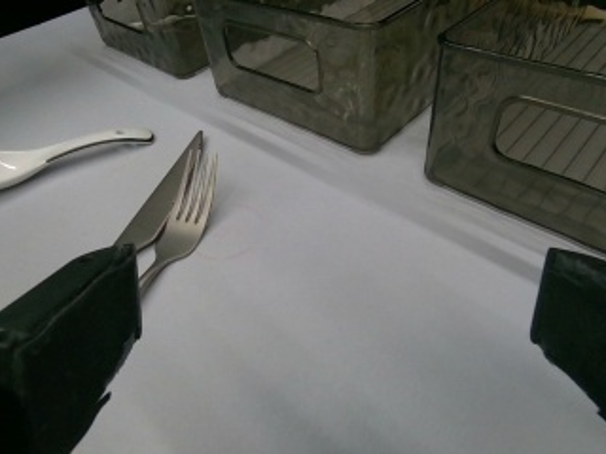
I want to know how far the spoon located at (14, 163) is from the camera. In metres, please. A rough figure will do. 0.27 m
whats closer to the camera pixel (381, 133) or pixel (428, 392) pixel (428, 392)
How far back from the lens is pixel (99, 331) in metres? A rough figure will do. 0.07 m
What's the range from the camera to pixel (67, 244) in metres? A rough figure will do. 0.22 m
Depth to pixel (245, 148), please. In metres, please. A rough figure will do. 0.27 m
